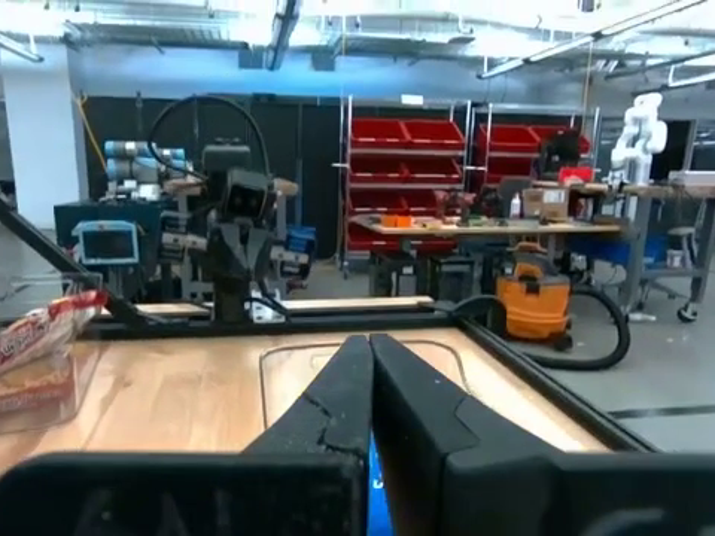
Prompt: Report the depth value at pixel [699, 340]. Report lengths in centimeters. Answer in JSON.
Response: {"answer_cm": 327.4}

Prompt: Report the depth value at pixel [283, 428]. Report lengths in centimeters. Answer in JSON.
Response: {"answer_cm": 6.3}

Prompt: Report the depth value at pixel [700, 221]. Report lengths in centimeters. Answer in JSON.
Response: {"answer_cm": 368.1}

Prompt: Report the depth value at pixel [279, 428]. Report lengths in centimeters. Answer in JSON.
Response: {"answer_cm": 6.3}

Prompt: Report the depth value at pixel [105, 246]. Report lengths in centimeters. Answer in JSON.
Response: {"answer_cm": 254.5}

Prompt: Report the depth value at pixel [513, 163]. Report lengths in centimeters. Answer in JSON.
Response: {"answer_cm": 461.6}

